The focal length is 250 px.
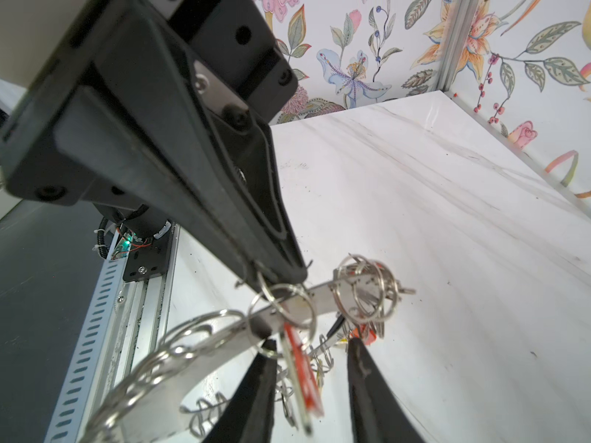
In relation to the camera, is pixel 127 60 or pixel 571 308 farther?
pixel 571 308

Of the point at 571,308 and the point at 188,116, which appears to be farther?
the point at 571,308

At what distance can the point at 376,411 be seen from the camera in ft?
0.203

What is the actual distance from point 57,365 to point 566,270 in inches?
29.24

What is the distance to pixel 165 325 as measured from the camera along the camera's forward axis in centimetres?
38.6

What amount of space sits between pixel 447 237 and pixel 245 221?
432 mm

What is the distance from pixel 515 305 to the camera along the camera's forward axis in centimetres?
33.2

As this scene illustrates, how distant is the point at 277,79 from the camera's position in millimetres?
111

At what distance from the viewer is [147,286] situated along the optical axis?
433 millimetres

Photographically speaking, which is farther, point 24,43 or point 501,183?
point 501,183

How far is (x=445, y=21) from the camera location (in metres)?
0.594

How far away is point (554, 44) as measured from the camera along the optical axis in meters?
0.423

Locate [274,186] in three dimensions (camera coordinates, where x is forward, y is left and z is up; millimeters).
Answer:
(99, 8, 13)

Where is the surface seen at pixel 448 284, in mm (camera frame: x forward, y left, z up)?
(360, -229, -87)

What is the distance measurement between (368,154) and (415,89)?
35.5 cm

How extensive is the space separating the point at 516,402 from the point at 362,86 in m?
0.694

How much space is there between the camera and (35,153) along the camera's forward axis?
0.081m
